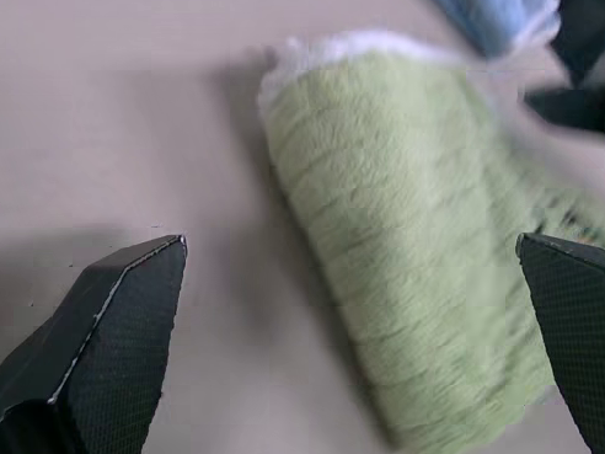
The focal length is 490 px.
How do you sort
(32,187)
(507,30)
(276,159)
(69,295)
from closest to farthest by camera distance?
(69,295) < (32,187) < (276,159) < (507,30)

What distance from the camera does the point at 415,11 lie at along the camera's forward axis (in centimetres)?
35.0

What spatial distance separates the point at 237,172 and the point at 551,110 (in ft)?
0.667

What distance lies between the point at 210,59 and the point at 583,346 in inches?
5.67

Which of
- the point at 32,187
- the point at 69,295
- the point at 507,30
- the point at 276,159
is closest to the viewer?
the point at 69,295

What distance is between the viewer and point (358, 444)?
0.127m

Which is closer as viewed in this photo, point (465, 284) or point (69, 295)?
point (69, 295)

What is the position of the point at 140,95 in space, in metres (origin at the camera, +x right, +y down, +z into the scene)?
(-0.048, -0.039, 0.142)

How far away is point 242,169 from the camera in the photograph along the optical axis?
0.148 m

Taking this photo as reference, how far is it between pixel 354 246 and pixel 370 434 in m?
0.051

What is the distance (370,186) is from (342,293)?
0.032 meters

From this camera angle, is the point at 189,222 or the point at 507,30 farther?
the point at 507,30

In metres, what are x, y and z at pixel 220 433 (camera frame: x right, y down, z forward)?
(-0.018, 0.045, 0.105)

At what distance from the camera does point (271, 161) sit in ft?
0.513

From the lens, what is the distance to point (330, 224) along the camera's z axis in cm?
13.8

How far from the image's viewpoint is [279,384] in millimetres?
121

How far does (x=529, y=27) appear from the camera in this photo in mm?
383

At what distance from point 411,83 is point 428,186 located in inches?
1.40

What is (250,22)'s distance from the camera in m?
0.197

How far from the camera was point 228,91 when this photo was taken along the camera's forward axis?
164mm

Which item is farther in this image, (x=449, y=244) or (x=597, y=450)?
(x=449, y=244)

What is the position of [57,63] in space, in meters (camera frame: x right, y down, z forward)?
(-0.068, -0.045, 0.131)
